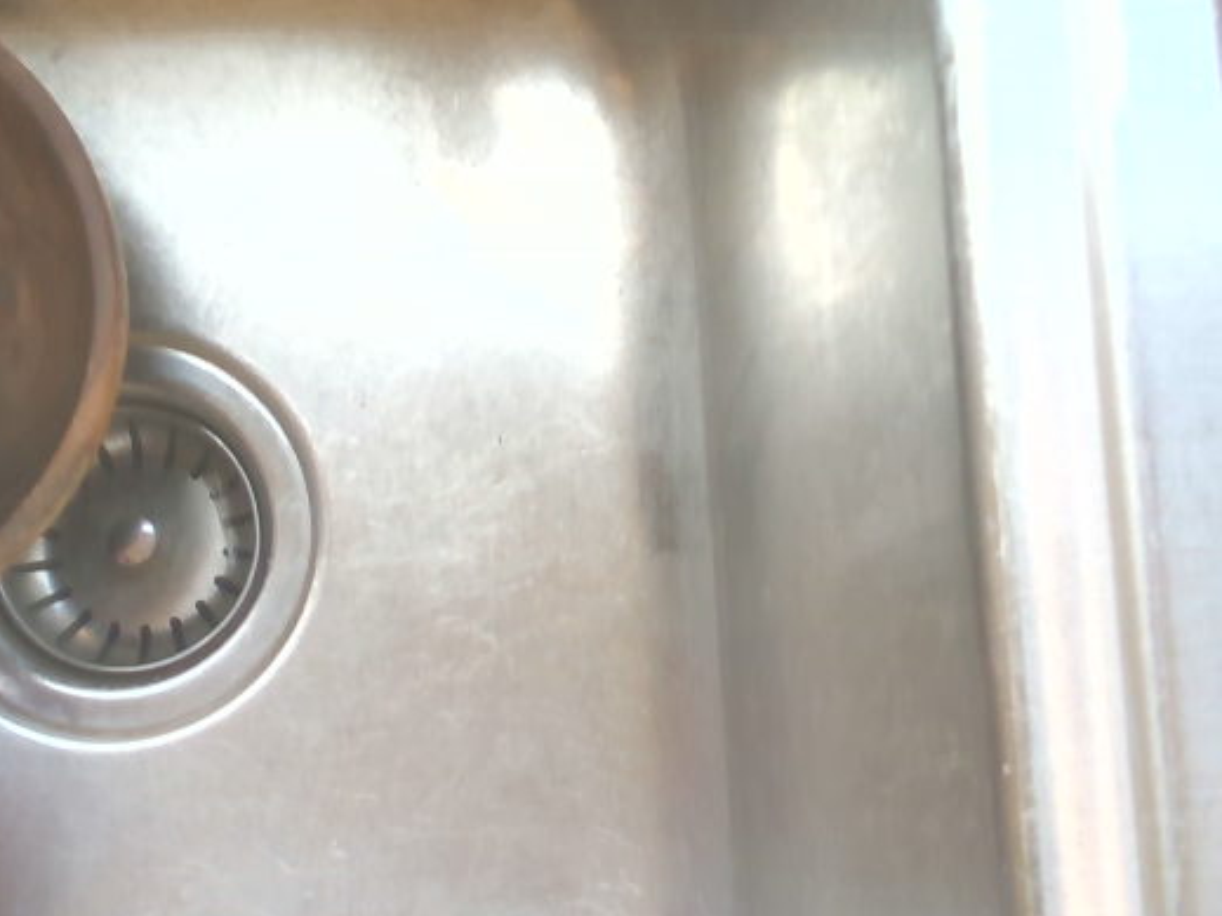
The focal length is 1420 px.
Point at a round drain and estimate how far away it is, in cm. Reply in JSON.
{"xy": [142, 575], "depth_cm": 40.6}
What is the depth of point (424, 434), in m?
0.40
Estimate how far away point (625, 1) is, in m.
0.41
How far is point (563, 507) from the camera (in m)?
0.40
